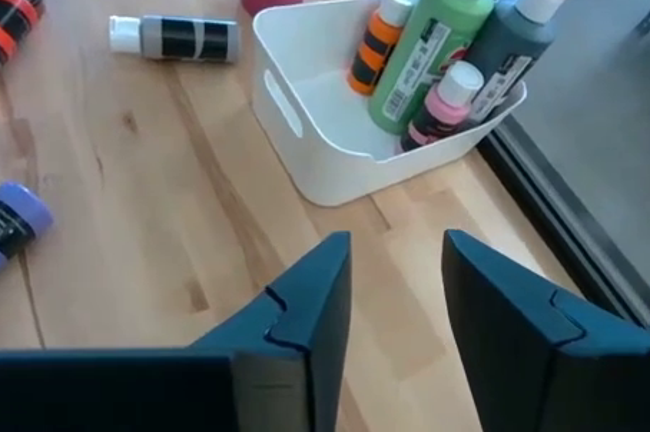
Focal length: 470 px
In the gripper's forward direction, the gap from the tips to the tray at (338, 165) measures 7.3 inches.
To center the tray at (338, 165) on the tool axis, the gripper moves 1.0 inches to the left and 1.7 inches down.
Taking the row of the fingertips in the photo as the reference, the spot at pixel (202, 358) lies below it.
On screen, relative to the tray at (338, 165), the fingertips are lower.
